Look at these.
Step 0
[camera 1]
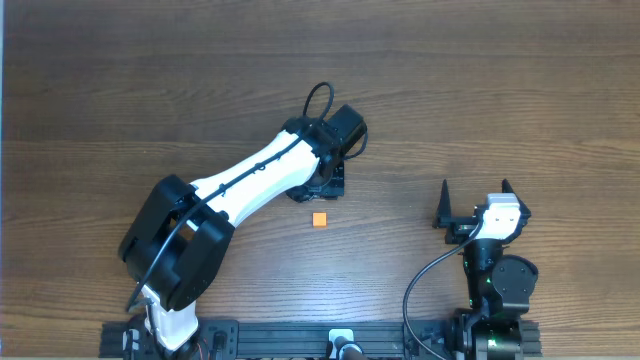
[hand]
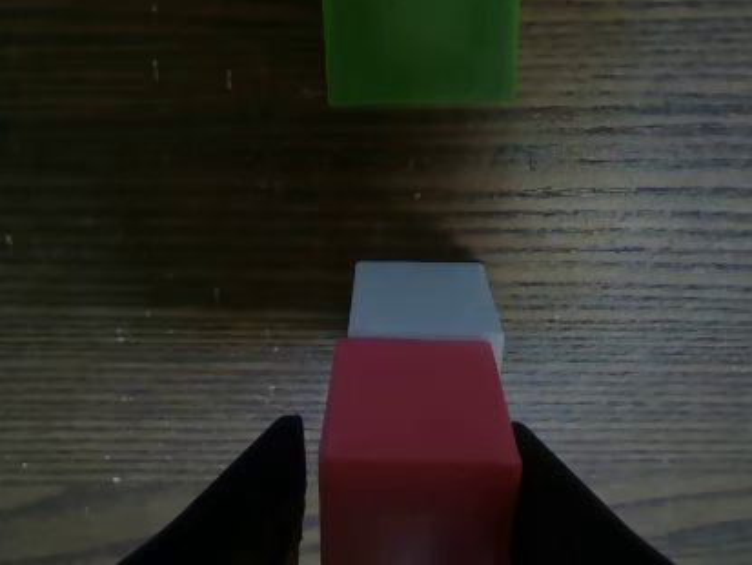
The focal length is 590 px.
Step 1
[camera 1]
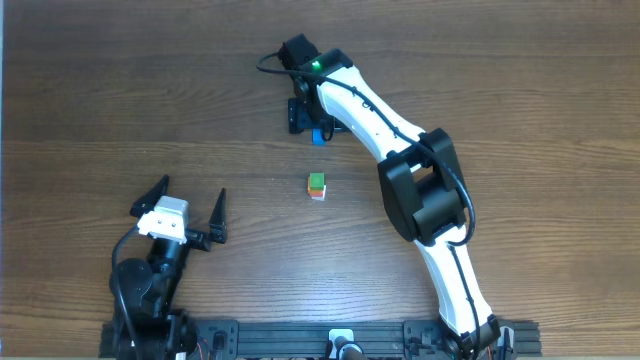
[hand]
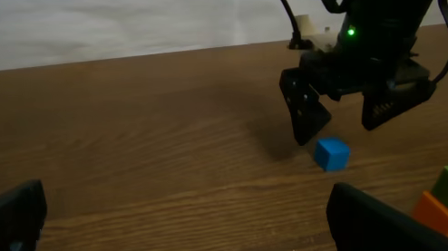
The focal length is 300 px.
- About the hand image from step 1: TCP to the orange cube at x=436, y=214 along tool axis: 3.9 in
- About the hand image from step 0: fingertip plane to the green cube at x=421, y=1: 0.4 in
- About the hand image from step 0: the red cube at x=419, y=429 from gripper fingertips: 0.8 in
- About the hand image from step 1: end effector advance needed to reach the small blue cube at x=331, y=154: 7.9 in
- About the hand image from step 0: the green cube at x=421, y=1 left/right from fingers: 0.1 in right
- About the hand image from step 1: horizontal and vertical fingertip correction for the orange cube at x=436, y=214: 7.4 in right / 4.3 in down
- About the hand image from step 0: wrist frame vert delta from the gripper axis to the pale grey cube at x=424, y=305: 0.7 in up
